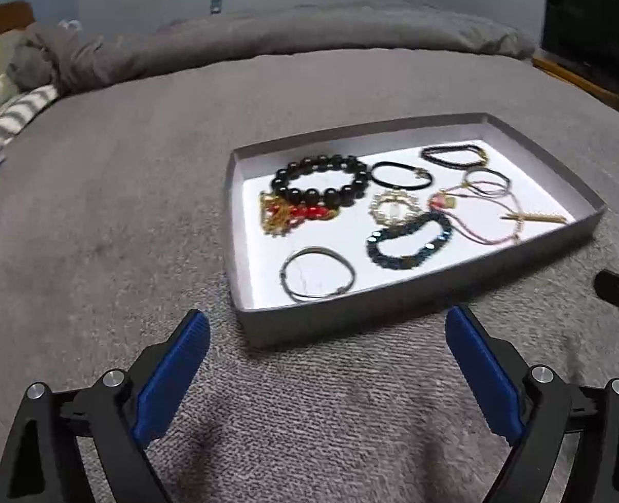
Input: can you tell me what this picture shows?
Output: a gripper with two blue-padded fingers is in front of a shallow grey box with a white inside, holding several bracelets, on a grey fabric surface that looks like a bed.
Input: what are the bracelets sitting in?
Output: a shallow box
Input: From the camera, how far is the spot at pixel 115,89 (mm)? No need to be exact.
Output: 642
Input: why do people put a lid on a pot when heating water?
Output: a lid keeps the heat in, so the water boils faster.
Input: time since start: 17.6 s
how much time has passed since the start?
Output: 17.6 seconds have passed since the start.
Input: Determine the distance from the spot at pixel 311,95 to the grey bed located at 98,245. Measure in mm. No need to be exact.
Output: 379
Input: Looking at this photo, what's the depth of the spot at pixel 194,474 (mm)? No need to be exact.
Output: 119
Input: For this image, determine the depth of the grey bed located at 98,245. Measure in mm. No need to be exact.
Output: 240
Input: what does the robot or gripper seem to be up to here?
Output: it looks like it's getting ready to pick up or sort bracelets from the box.
